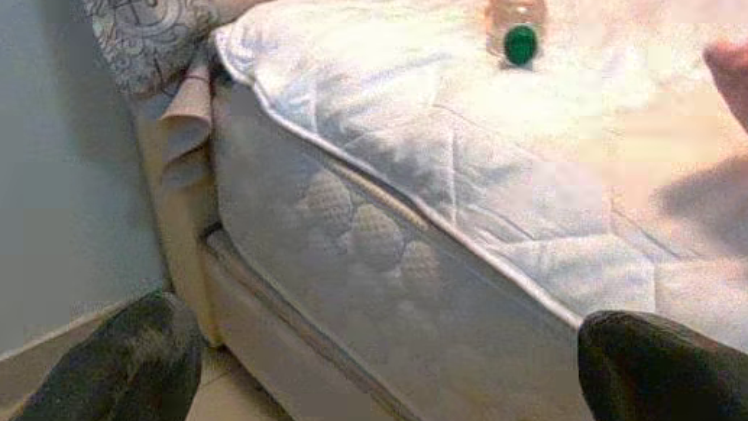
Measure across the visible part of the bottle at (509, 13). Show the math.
Real size ≈ 5.8 cm
Edges: (486, 13), (546, 13)
Size in pixels = 546 - 486 = 60 px
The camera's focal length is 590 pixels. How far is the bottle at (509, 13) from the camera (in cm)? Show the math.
Depth = focal length * real size / size in pixels = 590 * 5.8 / 60 = 57.0 cm
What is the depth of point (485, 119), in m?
0.487
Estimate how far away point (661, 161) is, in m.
0.415
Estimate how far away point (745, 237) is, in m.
0.356
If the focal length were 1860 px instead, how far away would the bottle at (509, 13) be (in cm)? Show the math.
Depth = focal length * real size / size in pixels = 1860 * 5.8 / 60 = 179.8 cm
